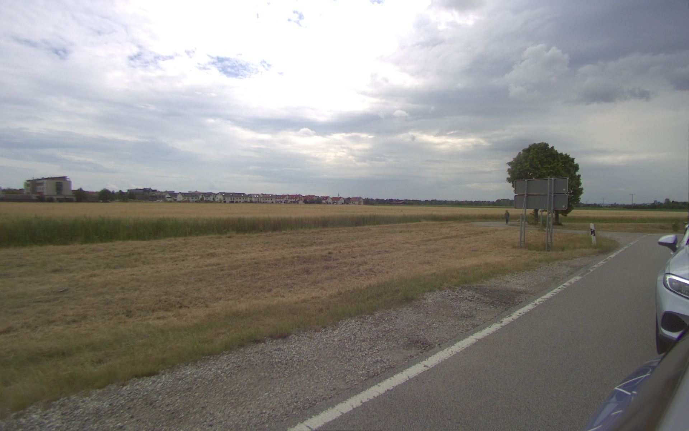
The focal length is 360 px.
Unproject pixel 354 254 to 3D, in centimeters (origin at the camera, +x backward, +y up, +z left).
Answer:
(-1202, -139, -47)

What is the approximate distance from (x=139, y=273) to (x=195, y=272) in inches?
50.2

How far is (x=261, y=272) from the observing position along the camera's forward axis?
8.72 m

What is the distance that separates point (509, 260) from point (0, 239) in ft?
55.7

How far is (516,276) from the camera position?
26.3ft

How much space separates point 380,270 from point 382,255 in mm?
2854

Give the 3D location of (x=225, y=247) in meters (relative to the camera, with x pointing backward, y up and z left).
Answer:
(-12.84, -1.26, 4.12)

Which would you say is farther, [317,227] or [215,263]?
[317,227]

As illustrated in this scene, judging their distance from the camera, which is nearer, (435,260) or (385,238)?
(435,260)

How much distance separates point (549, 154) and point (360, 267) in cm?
3545

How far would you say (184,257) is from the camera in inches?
430

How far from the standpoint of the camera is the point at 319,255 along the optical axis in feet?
36.8

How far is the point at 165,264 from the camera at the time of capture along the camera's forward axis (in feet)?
32.1

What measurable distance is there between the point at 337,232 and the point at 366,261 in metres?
11.0

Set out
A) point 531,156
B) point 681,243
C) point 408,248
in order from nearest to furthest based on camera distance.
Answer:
point 681,243 < point 408,248 < point 531,156

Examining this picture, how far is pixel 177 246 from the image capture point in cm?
1275

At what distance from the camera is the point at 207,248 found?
1285 centimetres

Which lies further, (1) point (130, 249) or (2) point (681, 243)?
(1) point (130, 249)

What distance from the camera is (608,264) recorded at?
9.75 meters

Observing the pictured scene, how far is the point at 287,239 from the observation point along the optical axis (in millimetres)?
16402

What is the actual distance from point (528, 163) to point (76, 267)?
37112mm

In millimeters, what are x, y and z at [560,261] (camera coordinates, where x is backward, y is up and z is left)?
(-10226, -1390, -6325)

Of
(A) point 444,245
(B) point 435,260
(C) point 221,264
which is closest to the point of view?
(C) point 221,264
